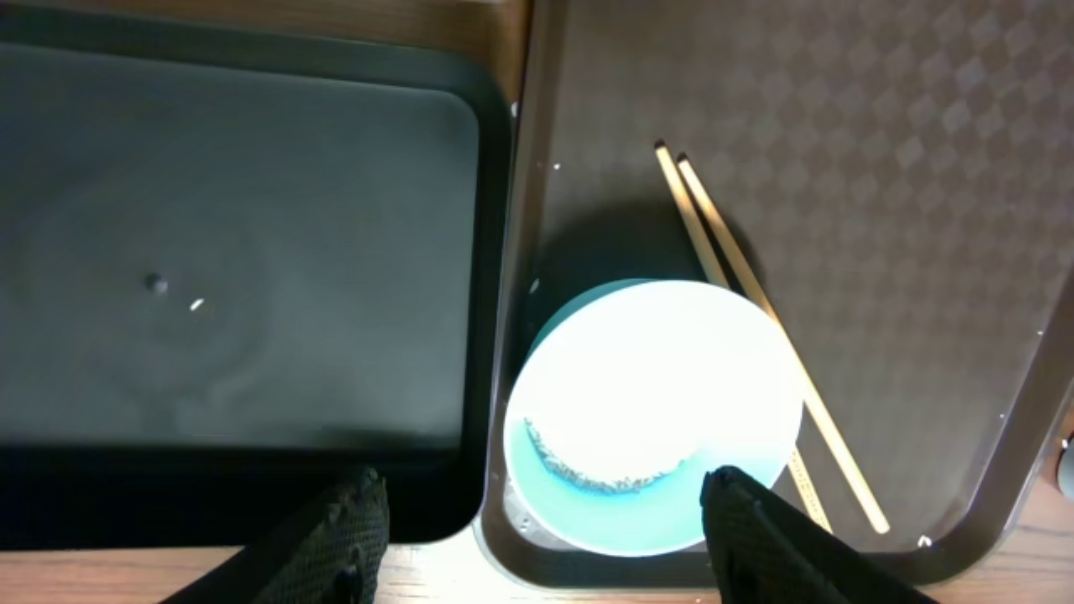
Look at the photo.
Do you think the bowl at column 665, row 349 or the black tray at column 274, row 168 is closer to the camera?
black tray
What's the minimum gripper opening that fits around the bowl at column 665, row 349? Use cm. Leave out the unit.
12.9
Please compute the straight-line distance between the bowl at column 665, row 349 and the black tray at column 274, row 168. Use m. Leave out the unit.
0.179
